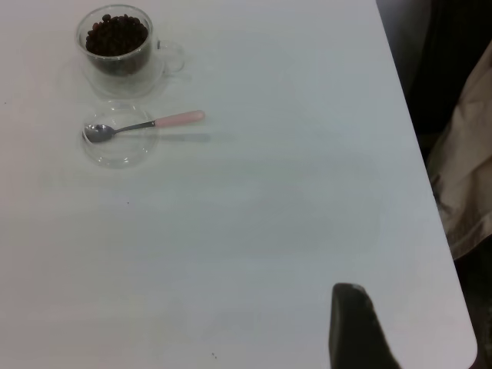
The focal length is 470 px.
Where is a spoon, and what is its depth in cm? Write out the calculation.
Location: (98, 134)
Edges: (85, 134), (201, 119)
Size in pixels = √((201 − 85)² + (134 − 119)²) = 117 px
Real size ≈ 13.8 cm
Depth = focal length × real size ÷ size in pixels = 470 × 13.8 ÷ 117 = 55.4 cm
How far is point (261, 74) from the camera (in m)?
0.605
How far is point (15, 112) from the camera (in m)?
0.566
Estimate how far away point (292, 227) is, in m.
0.504
